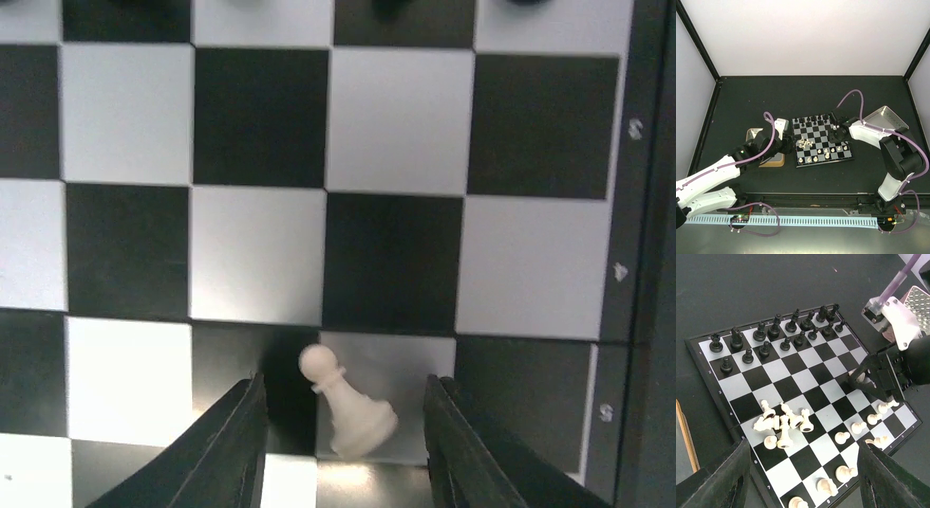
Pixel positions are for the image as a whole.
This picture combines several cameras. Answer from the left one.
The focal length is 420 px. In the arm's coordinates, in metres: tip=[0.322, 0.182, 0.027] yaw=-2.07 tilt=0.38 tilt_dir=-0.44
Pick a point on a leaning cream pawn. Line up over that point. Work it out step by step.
Leaning cream pawn: pixel (343, 407)
Going straight down, the gripper lands at: (345, 398)
Gap right in the image ≈ 0.000 m
Gap up in the image ≈ 0.001 m
Image right, in the arm's axes = (cos(yaw), sin(yaw)) = (cos(-2.07), sin(-2.07)) = (-0.479, -0.878)
Image up, in the arm's axes = (-sin(yaw), cos(yaw)) = (0.878, -0.479)
Move = gap right × image right + gap up × image up = 0.000 × (-0.479, -0.878) + 0.001 × (0.878, -0.479) = (0.001, 0.000) m
New position = tip + move = (0.322, 0.182) + (0.001, 0.000) = (0.323, 0.182) m
Distance to move = √(0.001² + 0.000²) = 0.001 m
Lined up before moving (within 0.02 m)? 0.001 < 0.02, so yes
